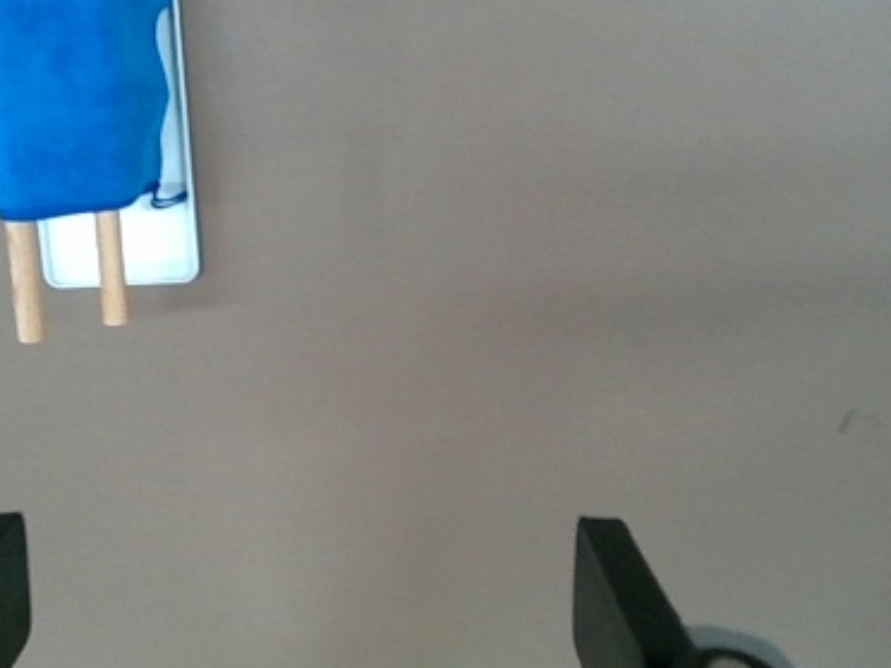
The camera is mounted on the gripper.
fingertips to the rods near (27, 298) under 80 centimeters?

yep

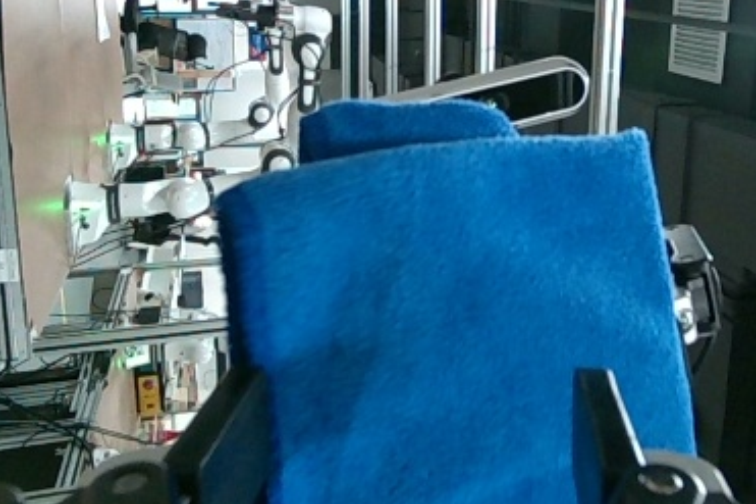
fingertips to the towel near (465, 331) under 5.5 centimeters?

yep

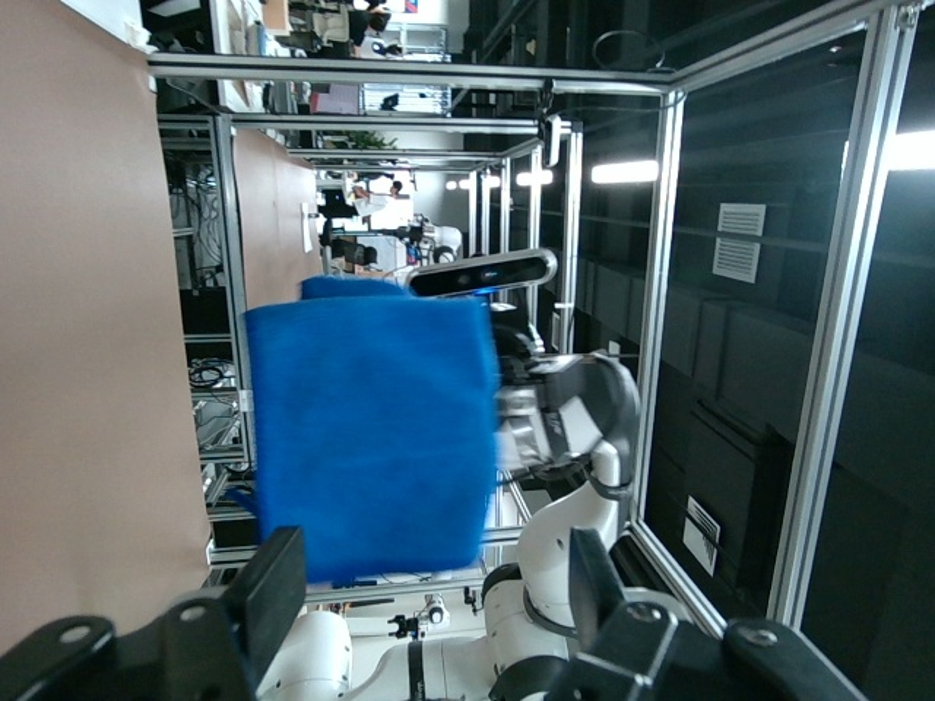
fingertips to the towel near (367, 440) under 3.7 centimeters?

nope

